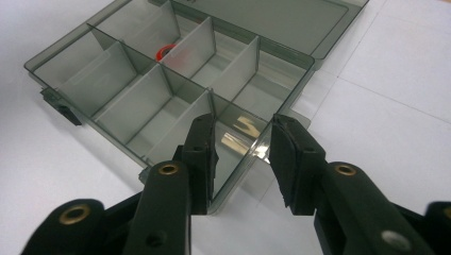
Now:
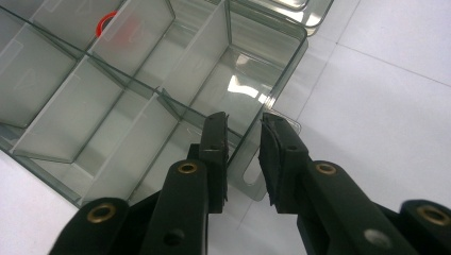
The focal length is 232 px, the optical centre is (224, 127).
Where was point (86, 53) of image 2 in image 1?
[158, 62]
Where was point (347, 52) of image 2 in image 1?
[345, 83]
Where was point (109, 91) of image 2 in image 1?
[162, 95]
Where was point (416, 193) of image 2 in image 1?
[403, 189]
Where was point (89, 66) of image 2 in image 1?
[157, 72]
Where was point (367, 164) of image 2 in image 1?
[363, 164]
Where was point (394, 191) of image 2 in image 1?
[385, 186]
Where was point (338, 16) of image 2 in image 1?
[338, 59]
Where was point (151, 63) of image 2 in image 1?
[194, 80]
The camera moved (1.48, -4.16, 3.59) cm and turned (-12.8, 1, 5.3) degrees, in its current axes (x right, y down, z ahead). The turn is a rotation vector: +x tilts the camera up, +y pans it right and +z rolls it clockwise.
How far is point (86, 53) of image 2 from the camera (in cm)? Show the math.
In image 1: (158, 62)
Lens distortion: small
With the camera's turn undone = (158, 62) rotated by (12.8, -1, -5.3) degrees = (138, 8)
Disparity in x = 138 - 86 = 52 px
Pixels from centre = 138 - 224 = -86 px
Depth = (focal length * move right - pixels from centre * move ahead) / disparity = (232 * 1.48 - (-86) * 3.59) / 52 = (343.36 - (-308.74)) / 52 = 652.1 / 52 = 12.5 cm
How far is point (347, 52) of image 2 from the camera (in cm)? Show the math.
In image 1: (345, 83)
Lens distortion: small
With the camera's turn undone = (345, 83) rotated by (12.8, -1, -5.3) degrees = (342, 15)
Disparity in y = 15 - 52 = -37 px
Pixels from centre = 15 - 127 = -112 px
Depth = (focal length * move down - pixels from centre * move ahead) / disparity = (232 * (-4.16) - (-112) * 3.59) / (-37) = (-965.12 - (-402.08)) / (-37) = -563.04 / (-37) = 15.2 cm
